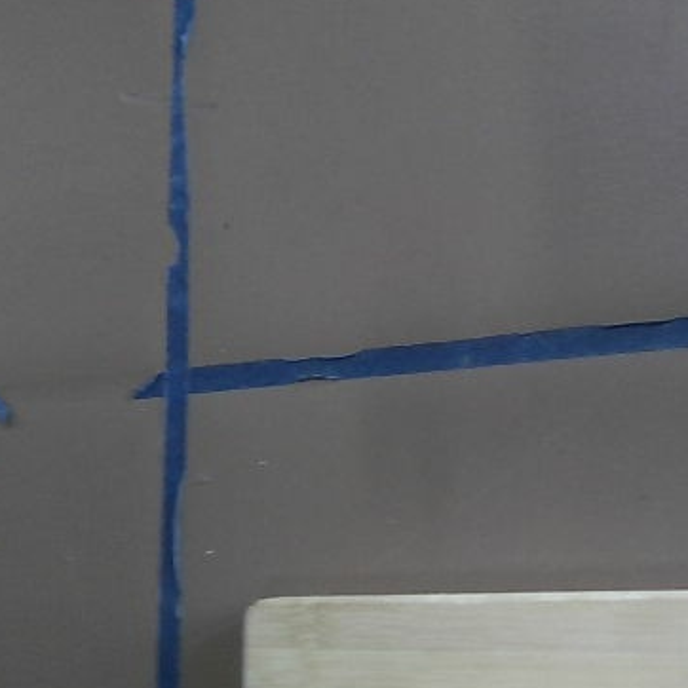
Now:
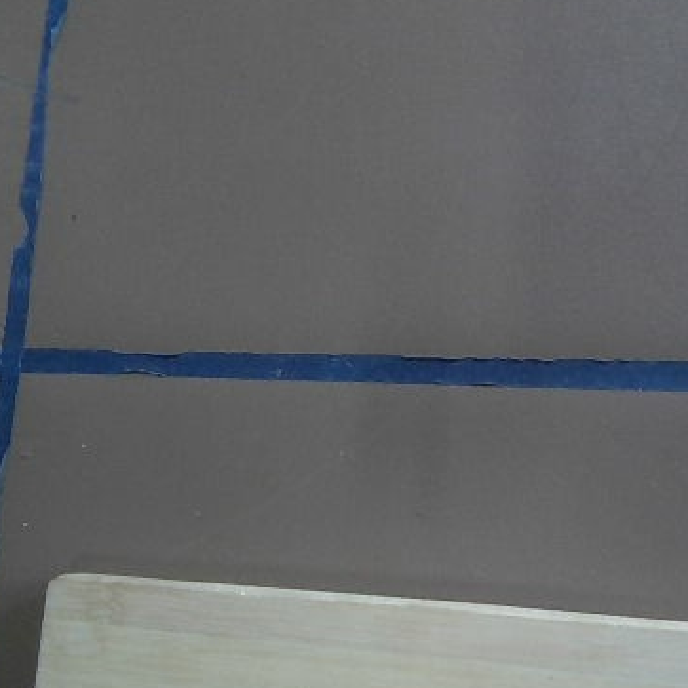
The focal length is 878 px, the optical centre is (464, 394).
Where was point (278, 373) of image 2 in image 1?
[464, 361]
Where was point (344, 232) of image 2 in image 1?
[519, 202]
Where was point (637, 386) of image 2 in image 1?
out of view
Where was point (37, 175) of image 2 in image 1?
[182, 188]
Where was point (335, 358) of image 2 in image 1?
[525, 337]
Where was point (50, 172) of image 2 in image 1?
[196, 183]
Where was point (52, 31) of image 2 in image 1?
[182, 40]
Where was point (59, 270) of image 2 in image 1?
[217, 282]
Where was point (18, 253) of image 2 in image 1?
[172, 271]
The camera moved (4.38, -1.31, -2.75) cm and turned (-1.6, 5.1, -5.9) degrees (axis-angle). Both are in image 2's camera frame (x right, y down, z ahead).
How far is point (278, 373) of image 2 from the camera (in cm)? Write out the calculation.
In image 1: (464, 361)
Lens distortion: small
Corrected for the turn = (464, 361) rotated by (1.6, -5.1, 5.9) degrees = (390, 332)
Parallax in x = 390 - 278 = 112 px
Pixels from centre = 390 - 464 = -74 px
Depth = (focal length · move right - pixels from centre · move ahead) / parallax = (878 · 4.38 - (-74) · (-2.75)) / 112 = (3845.64 - 203.5) / 112 = 3642.14 / 112 = 32.5 cm
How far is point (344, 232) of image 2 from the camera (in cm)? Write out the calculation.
In image 1: (519, 202)
Lens distortion: small
Corrected for the turn = (519, 202) rotated by (1.6, -5.1, 5.9) degrees = (462, 179)
Parallax in x = 462 - 344 = 118 px
Pixels from centre = 462 - 464 = -2 px
Depth = (focal length · move right - pixels from centre · move ahead) / parallax = (878 · 4.38 - (-2) · (-2.75)) / 118 = (3845.64 - 5.5) / 118 = 3840.14 / 118 = 32.5 cm
